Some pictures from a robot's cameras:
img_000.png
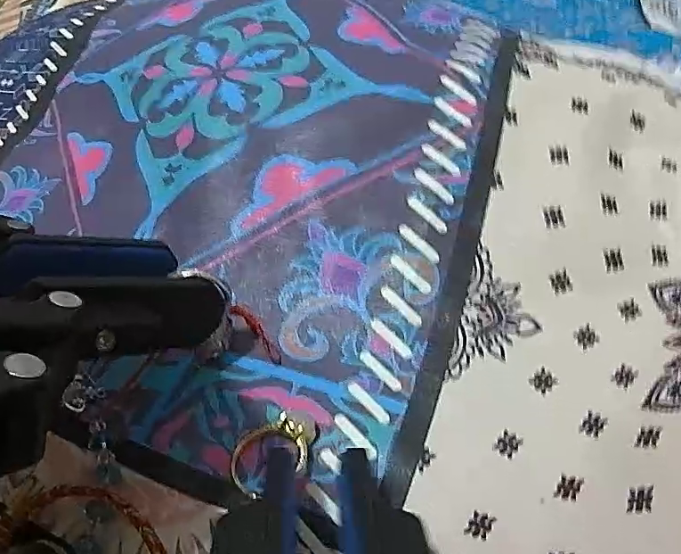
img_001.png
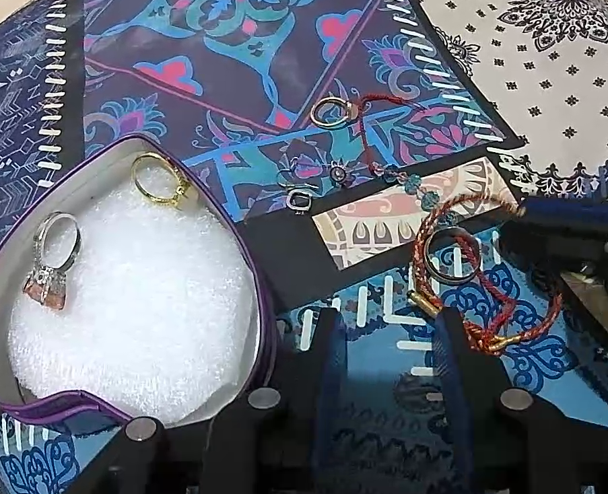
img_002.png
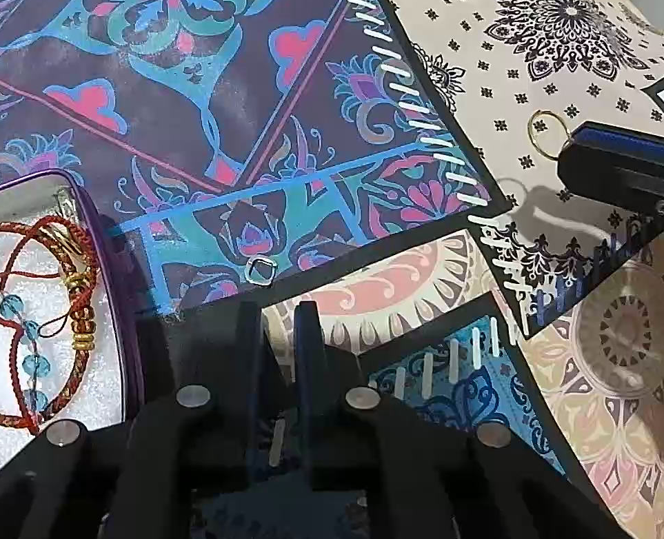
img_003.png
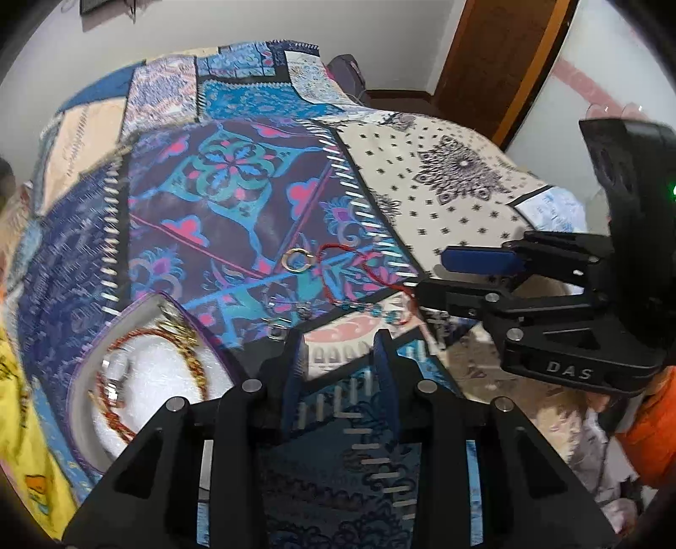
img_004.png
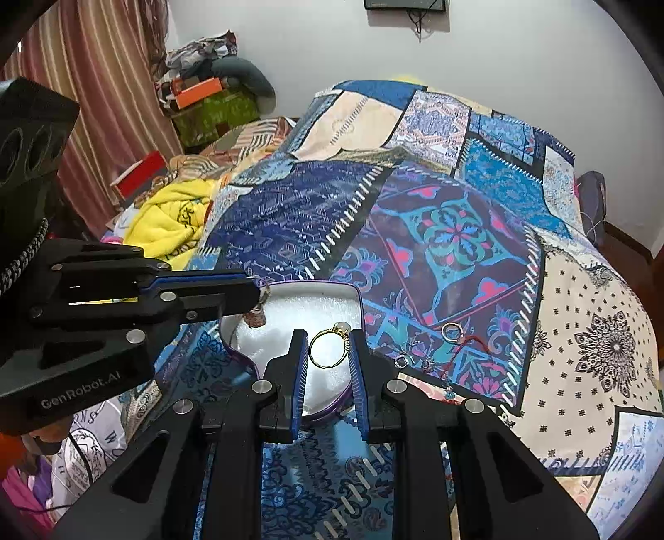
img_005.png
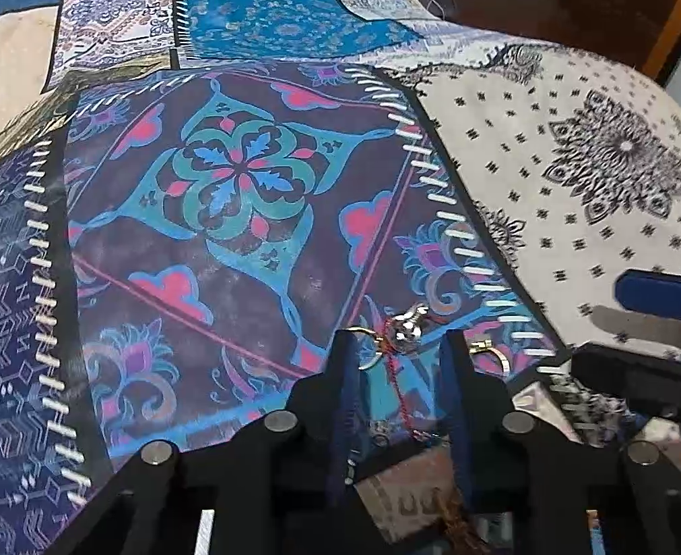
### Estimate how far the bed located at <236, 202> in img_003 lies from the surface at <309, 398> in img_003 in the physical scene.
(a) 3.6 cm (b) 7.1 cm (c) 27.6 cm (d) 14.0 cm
(d)

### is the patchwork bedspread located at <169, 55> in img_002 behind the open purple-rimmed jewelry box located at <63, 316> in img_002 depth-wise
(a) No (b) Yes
(b)

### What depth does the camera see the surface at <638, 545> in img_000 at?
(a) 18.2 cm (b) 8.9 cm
(b)

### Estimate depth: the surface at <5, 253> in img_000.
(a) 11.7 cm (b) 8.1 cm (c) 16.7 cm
(a)

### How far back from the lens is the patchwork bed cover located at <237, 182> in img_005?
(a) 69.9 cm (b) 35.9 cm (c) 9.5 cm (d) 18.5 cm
(d)

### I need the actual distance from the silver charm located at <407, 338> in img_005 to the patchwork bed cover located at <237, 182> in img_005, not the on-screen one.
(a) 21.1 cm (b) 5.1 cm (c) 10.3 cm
(c)

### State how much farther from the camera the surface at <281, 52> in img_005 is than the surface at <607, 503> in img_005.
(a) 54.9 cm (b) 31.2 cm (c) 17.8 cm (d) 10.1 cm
(b)

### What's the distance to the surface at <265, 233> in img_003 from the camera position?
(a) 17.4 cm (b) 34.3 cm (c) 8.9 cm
(a)

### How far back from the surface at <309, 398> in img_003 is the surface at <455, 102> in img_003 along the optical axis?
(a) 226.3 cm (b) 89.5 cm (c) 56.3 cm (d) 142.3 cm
(d)

